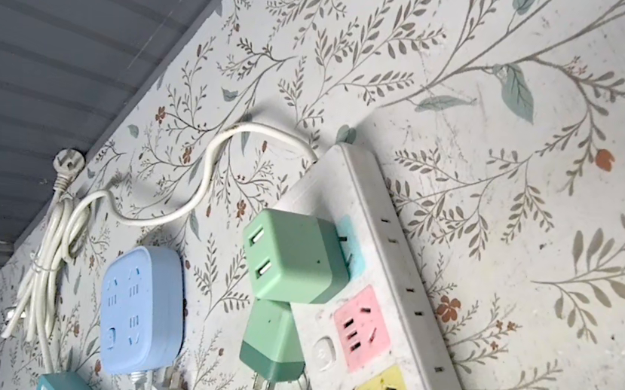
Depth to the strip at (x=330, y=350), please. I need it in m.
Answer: Roughly 0.28m
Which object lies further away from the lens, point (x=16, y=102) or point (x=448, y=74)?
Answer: Point (x=16, y=102)
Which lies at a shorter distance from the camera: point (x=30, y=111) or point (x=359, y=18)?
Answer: Point (x=359, y=18)
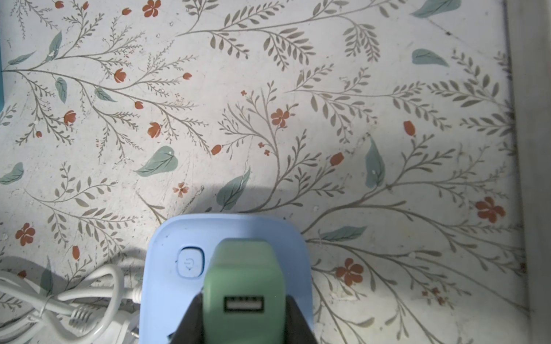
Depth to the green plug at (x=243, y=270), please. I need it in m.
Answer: Roughly 0.08m
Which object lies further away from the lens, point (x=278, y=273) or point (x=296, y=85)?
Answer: Point (x=296, y=85)
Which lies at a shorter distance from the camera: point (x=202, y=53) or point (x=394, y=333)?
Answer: Point (x=394, y=333)
